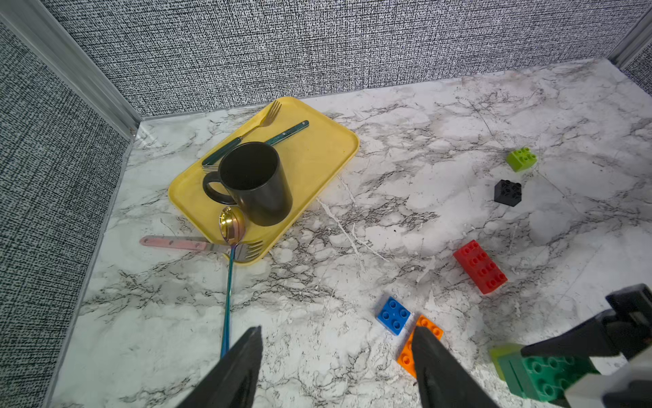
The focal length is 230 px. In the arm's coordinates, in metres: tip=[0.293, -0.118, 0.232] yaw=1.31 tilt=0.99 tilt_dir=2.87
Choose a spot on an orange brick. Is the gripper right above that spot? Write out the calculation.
Orange brick: pixel (406, 360)
Spot straight below the gripper: (332, 344)
Gap right in the picture ~ 0.087 m
Gap up in the picture ~ -0.017 m
Picture right, in the arm's axes = (cos(yaw), sin(yaw)) = (cos(1.31), sin(1.31)) = (0.258, 0.966)
Picture up, in the arm's axes = (-sin(yaw), cos(yaw)) = (-0.966, 0.258)
Move = gap right * picture right + gap up * picture up = 0.087 * (0.258, 0.966) + (-0.017) * (-0.966, 0.258) = (0.039, 0.080) m
New position = tip + move = (0.293, -0.118) + (0.039, 0.080) = (0.332, -0.038) m
Distance to move = sqrt(0.039**2 + 0.080**2) = 0.089 m
Lined up (within 0.02 m)? 0.089 >= 0.02, so no
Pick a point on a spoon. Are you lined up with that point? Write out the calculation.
Spoon: pixel (232, 217)
Spot straight below the gripper: (332, 344)
Gap right in the picture ~ -0.144 m
Gap up in the picture ~ 0.149 m
Picture right, in the arm's axes = (cos(yaw), sin(yaw)) = (cos(1.31), sin(1.31)) = (0.258, 0.966)
Picture up, in the arm's axes = (-sin(yaw), cos(yaw)) = (-0.966, 0.258)
Move = gap right * picture right + gap up * picture up = -0.144 * (0.258, 0.966) + 0.149 * (-0.966, 0.258) = (-0.181, -0.101) m
New position = tip + move = (0.293, -0.118) + (-0.181, -0.101) = (0.112, -0.219) m
Distance to move = sqrt((-0.181)**2 + (-0.101)**2) = 0.207 m
Lined up (within 0.02 m)? 0.207 >= 0.02, so no
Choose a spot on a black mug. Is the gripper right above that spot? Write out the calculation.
Black mug: pixel (250, 173)
Spot straight below the gripper: (332, 344)
Gap right in the picture ~ -0.126 m
Gap up in the picture ~ 0.214 m
Picture right, in the arm's axes = (cos(yaw), sin(yaw)) = (cos(1.31), sin(1.31)) = (0.258, 0.966)
Picture up, in the arm's axes = (-sin(yaw), cos(yaw)) = (-0.966, 0.258)
Move = gap right * picture right + gap up * picture up = -0.126 * (0.258, 0.966) + 0.214 * (-0.966, 0.258) = (-0.239, -0.067) m
New position = tip + move = (0.293, -0.118) + (-0.239, -0.067) = (0.054, -0.185) m
Distance to move = sqrt((-0.239)**2 + (-0.067)**2) = 0.248 m
Lined up (within 0.02 m)? 0.248 >= 0.02, so no
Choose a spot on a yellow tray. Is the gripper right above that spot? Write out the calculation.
Yellow tray: pixel (315, 152)
Spot straight below the gripper: (332, 344)
Gap right in the picture ~ -0.029 m
Gap up in the picture ~ 0.292 m
Picture right, in the arm's axes = (cos(yaw), sin(yaw)) = (cos(1.31), sin(1.31)) = (0.258, 0.966)
Picture up, in the arm's axes = (-sin(yaw), cos(yaw)) = (-0.966, 0.258)
Move = gap right * picture right + gap up * picture up = -0.029 * (0.258, 0.966) + 0.292 * (-0.966, 0.258) = (-0.290, 0.047) m
New position = tip + move = (0.293, -0.118) + (-0.290, 0.047) = (0.003, -0.071) m
Distance to move = sqrt((-0.290)**2 + 0.047**2) = 0.294 m
Lined up (within 0.02 m)? 0.294 >= 0.02, so no
